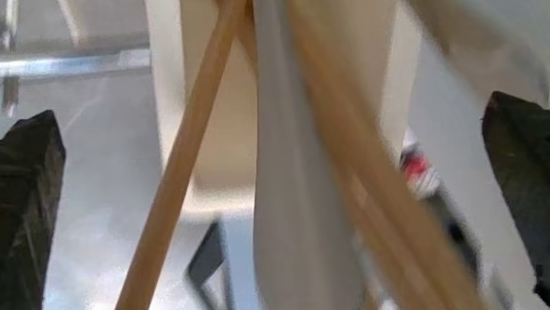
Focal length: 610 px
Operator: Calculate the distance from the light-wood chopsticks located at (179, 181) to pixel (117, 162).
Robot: 76.2 centimetres
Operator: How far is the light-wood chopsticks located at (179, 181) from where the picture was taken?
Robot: 16.2 centimetres
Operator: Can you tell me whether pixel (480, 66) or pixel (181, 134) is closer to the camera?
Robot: Pixel (480, 66)
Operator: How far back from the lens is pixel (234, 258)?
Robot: 74.4 centimetres
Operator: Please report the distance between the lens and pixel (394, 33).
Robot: 18.8 centimetres
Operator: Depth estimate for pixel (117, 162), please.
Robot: 89.4 centimetres
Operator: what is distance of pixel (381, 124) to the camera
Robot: 20.5 centimetres
